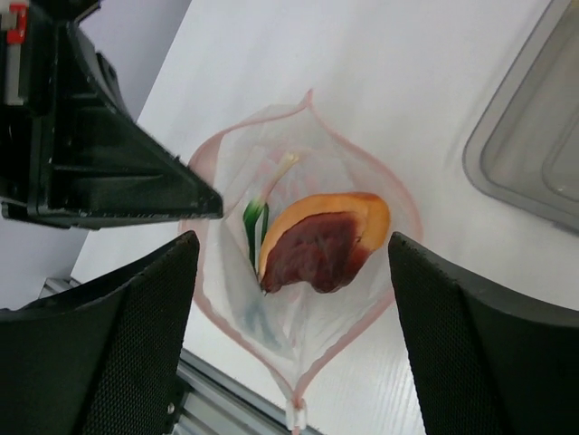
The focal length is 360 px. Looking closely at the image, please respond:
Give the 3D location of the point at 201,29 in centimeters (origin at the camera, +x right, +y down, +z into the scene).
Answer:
(-18.9, -36.6, 72.0)

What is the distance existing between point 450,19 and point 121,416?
55.2 centimetres

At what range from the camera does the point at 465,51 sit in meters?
0.445

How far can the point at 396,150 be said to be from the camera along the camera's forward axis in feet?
1.470

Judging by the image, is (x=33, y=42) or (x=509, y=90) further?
(x=509, y=90)

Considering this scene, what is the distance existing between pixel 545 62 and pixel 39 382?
0.503 meters

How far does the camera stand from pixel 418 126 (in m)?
0.445

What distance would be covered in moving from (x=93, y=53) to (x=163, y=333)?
0.521 feet

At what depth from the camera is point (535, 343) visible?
6.1cm

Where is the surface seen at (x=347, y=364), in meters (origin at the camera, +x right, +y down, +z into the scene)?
(0.064, 0.183, 0.402)

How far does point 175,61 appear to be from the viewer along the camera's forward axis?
2.376 ft

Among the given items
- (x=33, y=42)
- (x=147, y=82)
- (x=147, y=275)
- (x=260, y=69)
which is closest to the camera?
(x=147, y=275)

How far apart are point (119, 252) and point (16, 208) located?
0.509 m

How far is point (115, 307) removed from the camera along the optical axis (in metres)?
0.080

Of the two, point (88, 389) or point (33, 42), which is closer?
point (88, 389)

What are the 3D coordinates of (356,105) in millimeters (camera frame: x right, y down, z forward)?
(89, -143, 489)

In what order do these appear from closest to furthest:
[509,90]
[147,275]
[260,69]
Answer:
[147,275] → [509,90] → [260,69]

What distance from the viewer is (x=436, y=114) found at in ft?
1.439

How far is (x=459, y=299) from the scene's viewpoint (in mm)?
86

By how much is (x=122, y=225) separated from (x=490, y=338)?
18.4 cm

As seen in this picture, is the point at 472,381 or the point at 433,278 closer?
the point at 472,381

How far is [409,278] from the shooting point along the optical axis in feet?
0.391

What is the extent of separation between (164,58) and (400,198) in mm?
619
